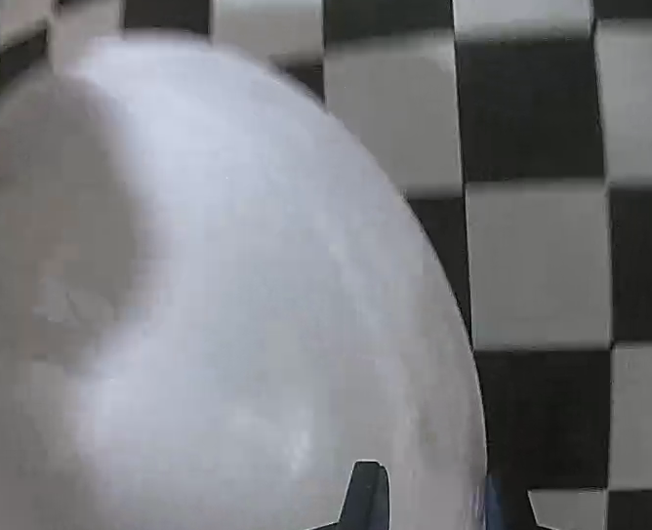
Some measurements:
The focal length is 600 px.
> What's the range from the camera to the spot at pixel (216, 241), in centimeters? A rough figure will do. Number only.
18
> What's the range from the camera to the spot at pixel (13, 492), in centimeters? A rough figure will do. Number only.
21
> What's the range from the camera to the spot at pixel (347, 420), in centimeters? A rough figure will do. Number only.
17
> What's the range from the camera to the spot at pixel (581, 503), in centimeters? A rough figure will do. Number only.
16
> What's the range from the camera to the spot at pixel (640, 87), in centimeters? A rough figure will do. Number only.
14
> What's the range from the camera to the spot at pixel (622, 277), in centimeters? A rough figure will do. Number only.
15
